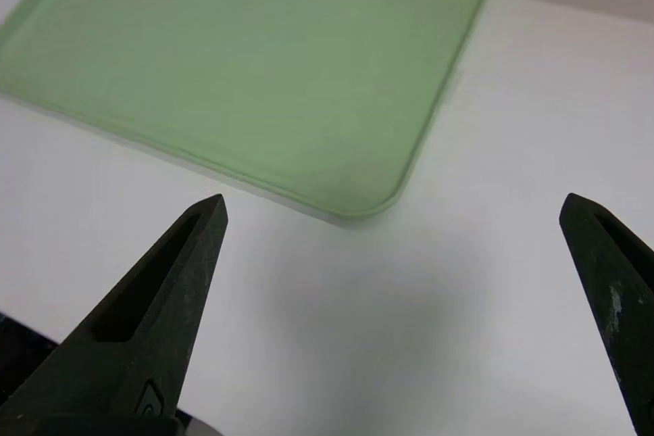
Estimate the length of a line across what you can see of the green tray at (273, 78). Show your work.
Physical span ≈ 32.8 cm
Opposite edges: (22, 99), (438, 99)
Span in the image = 438 - 22 = 416 px
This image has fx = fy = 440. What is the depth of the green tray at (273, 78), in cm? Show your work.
Depth = focal length × physical span / span in the image = 440 × 32.8 / 416 = 34.7 cm
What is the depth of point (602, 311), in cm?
9.7
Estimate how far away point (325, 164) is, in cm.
30.0
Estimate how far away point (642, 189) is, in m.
0.27
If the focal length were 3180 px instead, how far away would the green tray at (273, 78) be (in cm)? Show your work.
Depth = focal length × physical span / span in the image = 3180 × 32.8 / 416 = 250.7 cm
